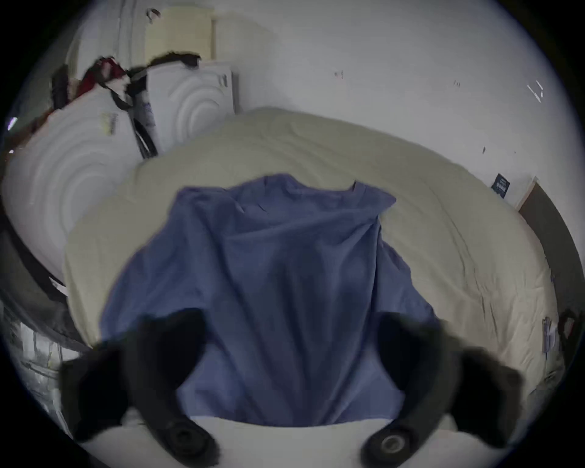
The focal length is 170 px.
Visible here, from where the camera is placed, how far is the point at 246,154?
1.227ft

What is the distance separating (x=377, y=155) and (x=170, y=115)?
0.789 m

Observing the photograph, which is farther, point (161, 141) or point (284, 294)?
point (161, 141)

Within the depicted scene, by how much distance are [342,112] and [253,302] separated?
101.7cm

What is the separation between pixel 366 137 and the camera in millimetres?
557

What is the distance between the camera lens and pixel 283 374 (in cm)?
11.2

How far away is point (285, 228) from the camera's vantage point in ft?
0.668

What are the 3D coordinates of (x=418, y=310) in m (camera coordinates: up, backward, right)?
(-0.084, -0.148, 0.140)

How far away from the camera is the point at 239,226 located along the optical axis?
0.208 meters

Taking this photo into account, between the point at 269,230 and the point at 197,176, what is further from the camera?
the point at 197,176

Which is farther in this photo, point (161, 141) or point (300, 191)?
point (161, 141)

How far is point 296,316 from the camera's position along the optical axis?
0.145m

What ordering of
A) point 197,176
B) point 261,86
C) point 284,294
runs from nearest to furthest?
1. point 284,294
2. point 197,176
3. point 261,86

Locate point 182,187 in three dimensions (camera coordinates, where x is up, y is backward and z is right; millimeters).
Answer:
(93, -288, -217)

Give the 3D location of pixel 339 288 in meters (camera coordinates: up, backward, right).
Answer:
(-0.053, -0.162, 0.046)

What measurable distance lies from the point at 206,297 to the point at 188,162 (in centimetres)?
36.7

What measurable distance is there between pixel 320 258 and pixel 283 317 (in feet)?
0.239

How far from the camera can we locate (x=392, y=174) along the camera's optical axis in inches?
14.12

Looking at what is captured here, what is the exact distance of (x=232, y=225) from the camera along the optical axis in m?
0.209

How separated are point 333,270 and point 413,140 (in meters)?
1.003

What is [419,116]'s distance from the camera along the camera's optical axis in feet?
2.007

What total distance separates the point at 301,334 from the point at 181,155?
1.696 feet

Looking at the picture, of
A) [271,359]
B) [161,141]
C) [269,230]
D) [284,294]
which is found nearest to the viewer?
[271,359]
